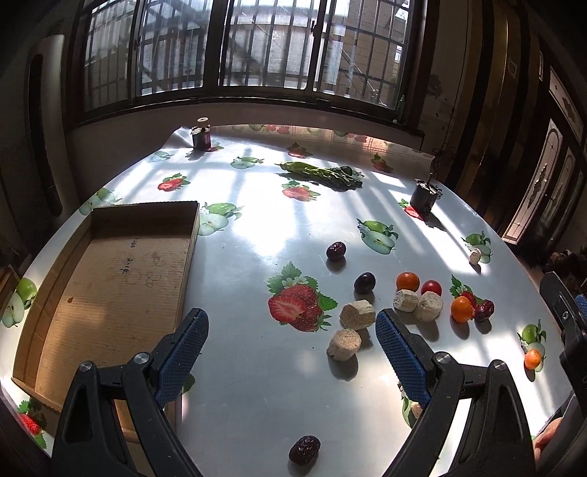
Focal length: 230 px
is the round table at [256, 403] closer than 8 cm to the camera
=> Nope
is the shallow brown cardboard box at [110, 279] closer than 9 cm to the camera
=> Nope
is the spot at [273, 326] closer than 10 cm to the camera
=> Nope
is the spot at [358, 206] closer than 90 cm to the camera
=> Yep
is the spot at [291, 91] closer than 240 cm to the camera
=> Yep
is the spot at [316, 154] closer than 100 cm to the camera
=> Yep
